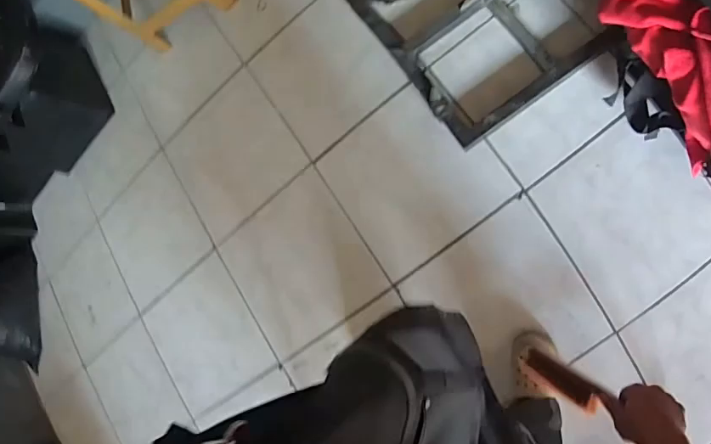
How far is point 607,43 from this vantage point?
1.120 meters

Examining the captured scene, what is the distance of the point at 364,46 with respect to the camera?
52.83 inches

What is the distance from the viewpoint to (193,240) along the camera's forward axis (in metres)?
1.519

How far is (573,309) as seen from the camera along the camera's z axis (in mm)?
1128

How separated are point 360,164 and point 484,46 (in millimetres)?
437

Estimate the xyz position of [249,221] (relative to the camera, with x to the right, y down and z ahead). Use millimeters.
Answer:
(-296, -1, 1448)

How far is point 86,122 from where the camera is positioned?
167.4 centimetres

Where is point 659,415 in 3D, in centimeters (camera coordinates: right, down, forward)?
(32.5, 19.3, 45.2)

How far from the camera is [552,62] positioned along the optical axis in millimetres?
1160

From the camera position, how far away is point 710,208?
0.994 metres

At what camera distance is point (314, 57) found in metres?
1.392

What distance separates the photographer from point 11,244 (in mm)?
1709

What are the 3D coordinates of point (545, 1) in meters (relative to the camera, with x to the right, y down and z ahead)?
(0.486, -0.550, 1.165)
